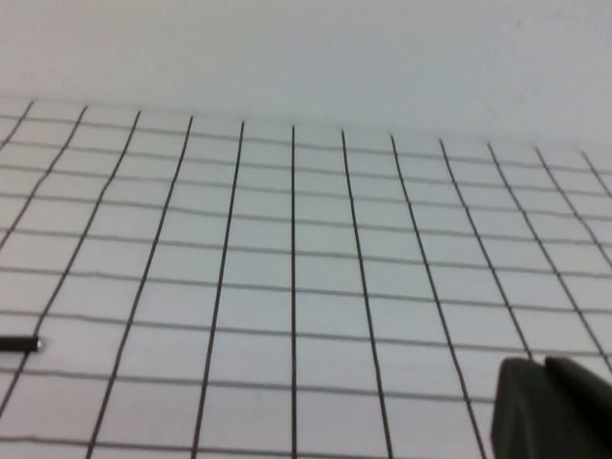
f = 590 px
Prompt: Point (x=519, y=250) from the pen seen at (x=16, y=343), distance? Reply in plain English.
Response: About 47 centimeters, straight-line.

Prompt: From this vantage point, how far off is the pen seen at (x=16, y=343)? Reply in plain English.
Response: I'd estimate 44 centimeters.

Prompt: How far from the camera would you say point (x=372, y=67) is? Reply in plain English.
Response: That's 74 centimeters.

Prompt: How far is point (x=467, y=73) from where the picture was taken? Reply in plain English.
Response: About 74 centimeters.

